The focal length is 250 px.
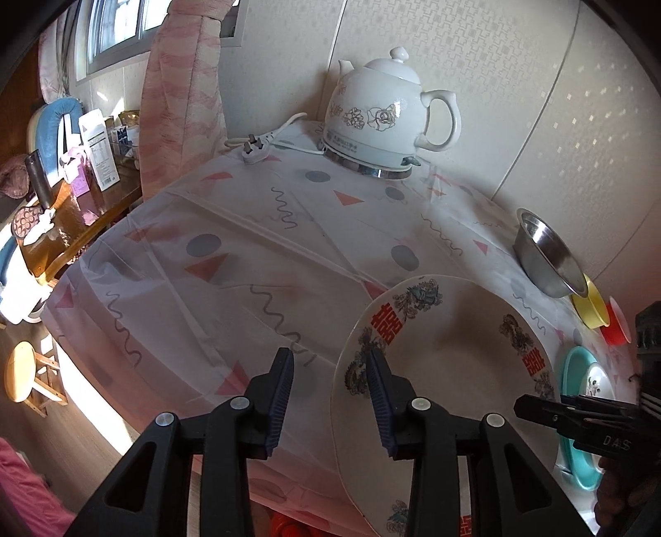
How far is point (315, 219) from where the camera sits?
9.50 inches

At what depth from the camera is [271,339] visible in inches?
6.31

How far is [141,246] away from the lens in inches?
7.00

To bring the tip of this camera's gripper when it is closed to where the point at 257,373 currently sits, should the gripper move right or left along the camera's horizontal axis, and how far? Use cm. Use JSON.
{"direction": "left", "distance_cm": 4.3}

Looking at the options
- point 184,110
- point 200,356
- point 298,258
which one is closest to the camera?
point 200,356

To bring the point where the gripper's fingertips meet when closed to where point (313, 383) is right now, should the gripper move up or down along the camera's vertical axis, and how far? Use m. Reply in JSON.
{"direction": "down", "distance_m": 0.024}

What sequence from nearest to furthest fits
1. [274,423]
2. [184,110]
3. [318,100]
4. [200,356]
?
[274,423], [200,356], [184,110], [318,100]

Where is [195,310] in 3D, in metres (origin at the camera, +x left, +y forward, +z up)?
(0.093, 0.159, -0.015)

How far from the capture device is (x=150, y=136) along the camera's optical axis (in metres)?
0.331

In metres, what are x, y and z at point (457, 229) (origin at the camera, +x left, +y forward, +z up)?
(-0.170, 0.297, 0.077)

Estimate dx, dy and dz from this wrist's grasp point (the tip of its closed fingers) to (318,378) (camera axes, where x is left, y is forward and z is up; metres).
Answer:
(0.006, 0.020, -0.021)

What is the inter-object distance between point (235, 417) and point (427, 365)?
0.146 m

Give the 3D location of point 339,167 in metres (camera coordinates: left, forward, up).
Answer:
(-0.015, 0.322, 0.167)

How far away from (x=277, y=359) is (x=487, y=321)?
0.170 meters

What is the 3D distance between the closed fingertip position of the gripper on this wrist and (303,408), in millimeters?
39

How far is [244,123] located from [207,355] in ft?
1.878

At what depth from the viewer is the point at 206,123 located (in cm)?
33.2

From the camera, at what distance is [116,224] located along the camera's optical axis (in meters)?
0.185

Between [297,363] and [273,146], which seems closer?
[297,363]

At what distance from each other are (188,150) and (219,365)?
1.215ft

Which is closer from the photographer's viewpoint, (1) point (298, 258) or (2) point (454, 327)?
(2) point (454, 327)

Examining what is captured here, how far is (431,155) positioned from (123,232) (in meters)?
0.503

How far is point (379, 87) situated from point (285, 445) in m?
0.371

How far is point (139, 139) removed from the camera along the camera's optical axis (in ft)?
1.098

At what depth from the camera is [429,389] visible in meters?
0.160

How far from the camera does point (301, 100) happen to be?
0.417 meters

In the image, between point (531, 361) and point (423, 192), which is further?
point (423, 192)
